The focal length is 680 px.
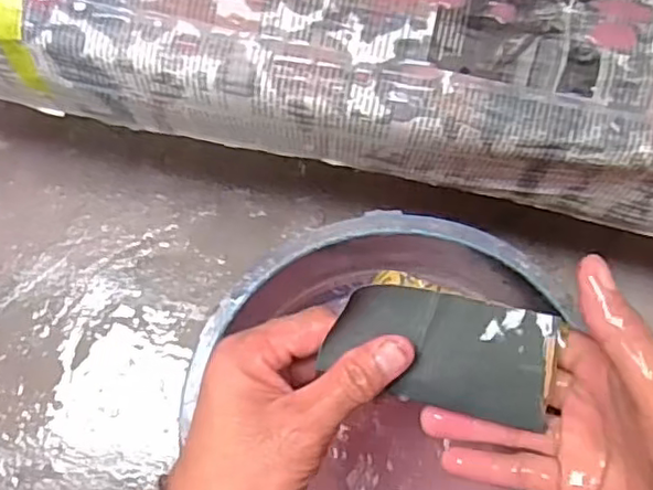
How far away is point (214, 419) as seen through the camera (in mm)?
323

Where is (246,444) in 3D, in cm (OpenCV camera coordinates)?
(-3.7, 9.1, 31.4)

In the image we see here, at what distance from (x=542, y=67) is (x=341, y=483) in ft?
1.10

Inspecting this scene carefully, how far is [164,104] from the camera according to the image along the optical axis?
445 mm

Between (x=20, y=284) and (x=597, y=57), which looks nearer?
(x=597, y=57)

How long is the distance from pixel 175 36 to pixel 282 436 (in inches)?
9.51

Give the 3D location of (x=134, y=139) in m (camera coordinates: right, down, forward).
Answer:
(-0.202, -0.111, 0.720)

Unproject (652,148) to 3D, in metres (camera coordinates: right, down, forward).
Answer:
(0.186, -0.055, 0.391)

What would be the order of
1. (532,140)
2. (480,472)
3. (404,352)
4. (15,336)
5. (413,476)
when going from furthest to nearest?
(15,336) > (413,476) > (532,140) > (480,472) > (404,352)

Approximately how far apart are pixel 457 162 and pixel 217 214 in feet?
1.07

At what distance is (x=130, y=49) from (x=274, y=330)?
194mm

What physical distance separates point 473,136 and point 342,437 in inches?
10.25

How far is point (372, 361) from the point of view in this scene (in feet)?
1.09

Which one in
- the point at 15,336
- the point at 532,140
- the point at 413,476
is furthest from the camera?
the point at 15,336

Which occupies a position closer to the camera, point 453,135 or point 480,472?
point 480,472

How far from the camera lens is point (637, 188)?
17.14 inches

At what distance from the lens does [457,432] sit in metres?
0.37

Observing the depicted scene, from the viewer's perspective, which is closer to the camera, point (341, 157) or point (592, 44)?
point (592, 44)

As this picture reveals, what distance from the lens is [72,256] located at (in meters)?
0.70

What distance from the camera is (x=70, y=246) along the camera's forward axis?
2.304 ft

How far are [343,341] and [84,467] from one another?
422 mm

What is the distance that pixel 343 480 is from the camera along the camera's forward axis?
0.53 m

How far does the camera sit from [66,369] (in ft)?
2.20
